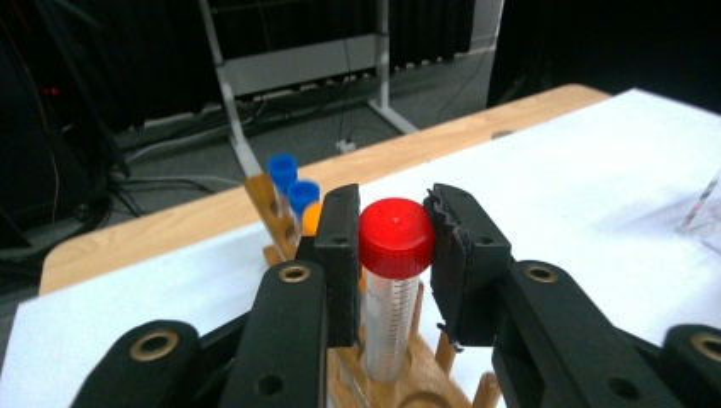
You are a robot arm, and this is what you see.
**Taking point x=541, y=361 as the reference, how far behind it is the red-capped test tube at pixel x=391, y=289 in depth (centimeters)?**
4.3 cm

**Taking point x=463, y=135 as the reference, how far behind it is point x=169, y=130 in depth (centimeters)?**
133.1 cm

**Taking point x=293, y=291 as the reference, how far behind it is point x=563, y=181 in depth (centimeters)?**
33.0 cm

